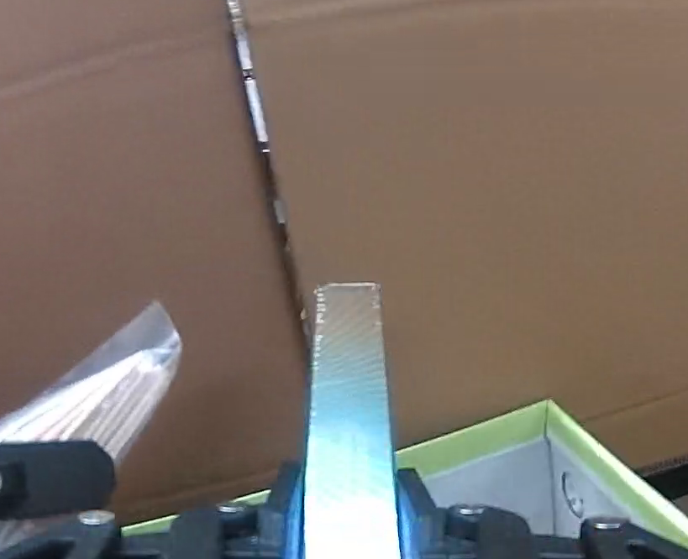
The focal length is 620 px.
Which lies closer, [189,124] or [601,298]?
[189,124]

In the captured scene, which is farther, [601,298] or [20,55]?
[601,298]

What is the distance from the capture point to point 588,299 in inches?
12.67

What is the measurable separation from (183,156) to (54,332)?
0.111 meters

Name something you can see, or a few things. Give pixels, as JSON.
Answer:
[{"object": "long shiny silver box", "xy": [347, 455]}, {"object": "open lime-green box", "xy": [619, 467]}]

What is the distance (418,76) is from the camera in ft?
0.933

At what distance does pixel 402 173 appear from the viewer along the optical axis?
0.293m

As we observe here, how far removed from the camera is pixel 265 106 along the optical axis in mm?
278

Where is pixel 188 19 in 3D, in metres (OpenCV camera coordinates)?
(-0.071, -0.122, 0.267)

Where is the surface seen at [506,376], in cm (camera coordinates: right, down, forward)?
(8.7, 5.1, 32.4)

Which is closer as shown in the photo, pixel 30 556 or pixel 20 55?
pixel 30 556

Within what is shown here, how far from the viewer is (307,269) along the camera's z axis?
297 millimetres

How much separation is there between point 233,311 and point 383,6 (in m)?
0.164

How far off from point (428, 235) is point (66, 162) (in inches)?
7.06

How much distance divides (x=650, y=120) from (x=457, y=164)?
11.7cm

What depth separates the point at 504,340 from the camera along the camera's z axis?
319 millimetres

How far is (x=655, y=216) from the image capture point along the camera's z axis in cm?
31.7

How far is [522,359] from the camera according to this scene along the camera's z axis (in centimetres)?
32.4
